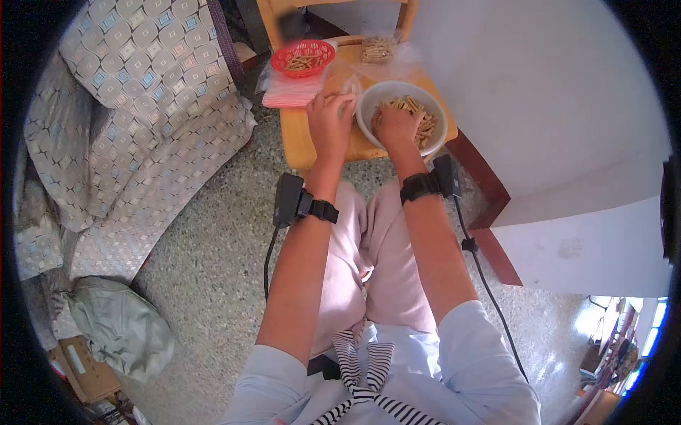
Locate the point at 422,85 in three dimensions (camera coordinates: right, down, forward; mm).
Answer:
(207, -340, 492)

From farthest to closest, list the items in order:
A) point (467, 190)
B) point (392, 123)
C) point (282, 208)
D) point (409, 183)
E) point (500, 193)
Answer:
point (467, 190) > point (500, 193) > point (392, 123) > point (409, 183) > point (282, 208)

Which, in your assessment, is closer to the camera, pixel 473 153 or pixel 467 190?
pixel 473 153

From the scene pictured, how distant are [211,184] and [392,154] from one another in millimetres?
907

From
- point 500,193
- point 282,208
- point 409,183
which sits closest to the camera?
point 282,208

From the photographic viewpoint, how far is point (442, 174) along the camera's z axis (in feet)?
0.988

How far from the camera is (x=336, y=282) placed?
369mm

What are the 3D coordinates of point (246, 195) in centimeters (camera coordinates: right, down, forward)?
(-44.3, -6.9, 89.9)

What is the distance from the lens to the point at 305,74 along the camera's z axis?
0.473 metres

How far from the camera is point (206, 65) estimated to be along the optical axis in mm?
381

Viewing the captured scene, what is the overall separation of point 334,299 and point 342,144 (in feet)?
0.873

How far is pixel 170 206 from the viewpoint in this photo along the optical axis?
0.727m

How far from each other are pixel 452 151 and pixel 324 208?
87.9 cm

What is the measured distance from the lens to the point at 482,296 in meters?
0.830

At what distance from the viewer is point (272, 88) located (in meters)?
0.468

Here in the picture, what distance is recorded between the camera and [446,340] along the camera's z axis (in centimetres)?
20.6

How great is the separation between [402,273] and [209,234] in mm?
892

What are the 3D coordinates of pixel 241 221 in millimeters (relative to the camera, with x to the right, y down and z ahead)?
(-456, 46, 875)

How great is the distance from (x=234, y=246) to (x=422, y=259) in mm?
824

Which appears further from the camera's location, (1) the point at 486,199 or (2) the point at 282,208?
(1) the point at 486,199

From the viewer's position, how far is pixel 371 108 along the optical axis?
1.507ft

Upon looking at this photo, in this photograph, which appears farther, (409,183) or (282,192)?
(409,183)

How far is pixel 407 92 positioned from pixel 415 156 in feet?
0.768
